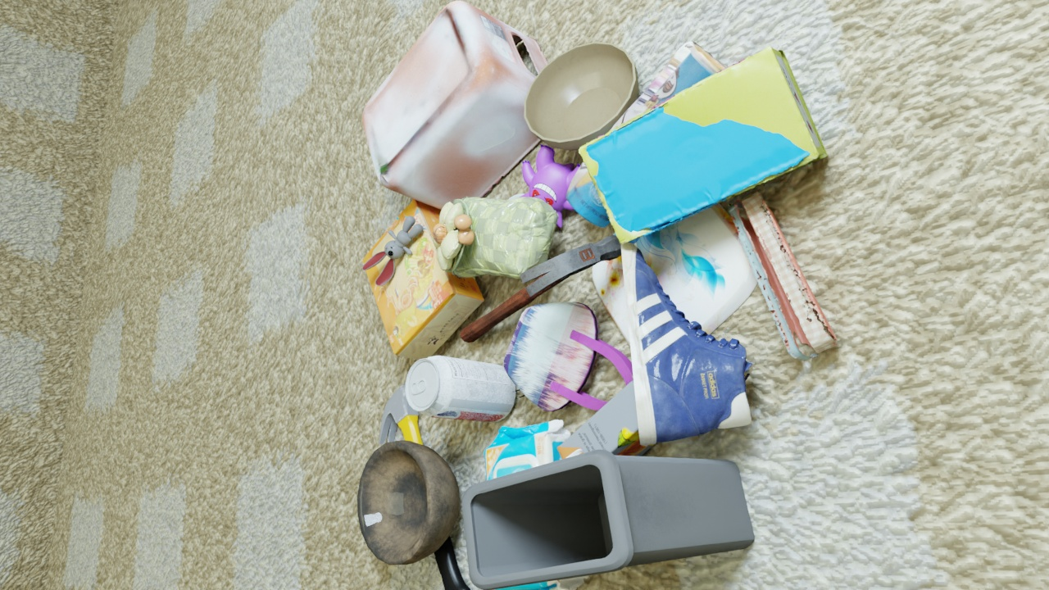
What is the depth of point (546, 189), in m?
0.96
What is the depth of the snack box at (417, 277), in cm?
112.3
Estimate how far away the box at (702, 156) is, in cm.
77.8
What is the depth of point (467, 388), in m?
0.94
